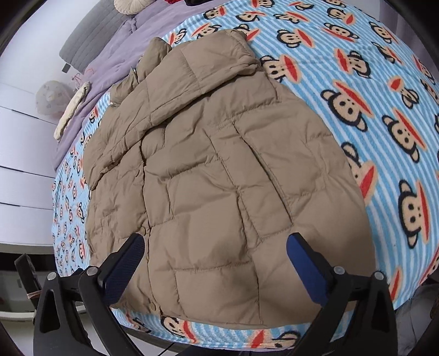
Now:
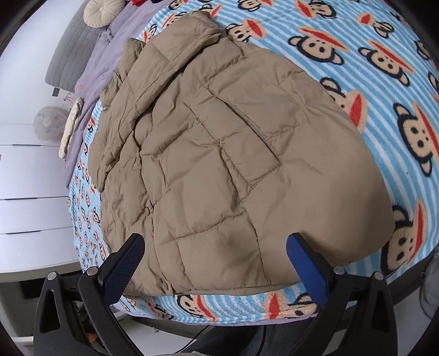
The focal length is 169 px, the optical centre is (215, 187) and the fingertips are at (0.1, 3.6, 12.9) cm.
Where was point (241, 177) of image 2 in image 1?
[254, 229]
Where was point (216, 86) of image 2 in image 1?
[242, 125]
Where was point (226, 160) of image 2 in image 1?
[241, 209]
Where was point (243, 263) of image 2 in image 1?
[241, 305]
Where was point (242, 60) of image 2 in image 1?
[274, 103]
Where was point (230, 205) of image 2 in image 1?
[238, 253]
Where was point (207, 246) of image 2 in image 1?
[207, 284]
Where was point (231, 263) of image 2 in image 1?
[230, 302]
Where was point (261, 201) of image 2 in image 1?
[269, 255]
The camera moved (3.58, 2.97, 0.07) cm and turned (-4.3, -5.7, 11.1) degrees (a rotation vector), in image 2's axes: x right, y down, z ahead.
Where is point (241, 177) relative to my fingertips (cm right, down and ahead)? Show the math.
In image 1: (254, 229)
Lens distortion: small
With the camera's turn undone = (254, 229) rotated by (4.3, 5.7, -11.1) degrees = (278, 207)
Shift in x = 278 − 241 = 37 px
Pixels from centre = 278 − 215 = 63 px
Depth = (focal length × move right − pixels from centre × move ahead) / shift = (169 × 3.58 − 63 × 0.07) / 37 = (605.02 − 4.41) / 37 = 600.61 / 37 = 16.2 cm
Right of the camera = (x − centre x) × depth / focal length = (241 − 215) × 16.2 / 169 = 2.5 cm
Down from the camera = (y − centre y) × depth / focal length = (177 − 187) × 16.2 / 169 = -1.0 cm
From the fingertips = (right, down, depth) − fingertips = (2.5, -1.0, 16.2) − (0.1, 3.6, 12.9) = (2.4, -4.6, 3.3) cm
Would closing now pinch that exact spot? no
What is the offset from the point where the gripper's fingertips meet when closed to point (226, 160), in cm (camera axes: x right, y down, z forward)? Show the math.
In image 1: (241, 209)
Lens distortion: small
With the camera's turn undone = (241, 209) rotated by (4.3, 5.7, -11.1) degrees = (261, 189)
Shift in x = 261 − 226 = 35 px
Pixels from centre = 261 − 215 = 46 px
Depth = (focal length × move right − pixels from centre × move ahead) / shift = (169 × 3.58 − 46 × 0.07) / 35 = (605.02 − 3.22) / 35 = 601.8 / 35 = 17.2 cm
Right of the camera = (x − centre x) × depth / focal length = (226 − 215) × 17.2 / 169 = 1.1 cm
Down from the camera = (y − centre y) × depth / focal length = (160 − 187) × 17.2 / 169 = -2.7 cm
From the fingertips = (right, down, depth) − fingertips = (1.1, -2.7, 17.2) − (0.1, 3.6, 12.9) = (1.0, -6.3, 4.3) cm
Would closing now pinch that exact spot? no
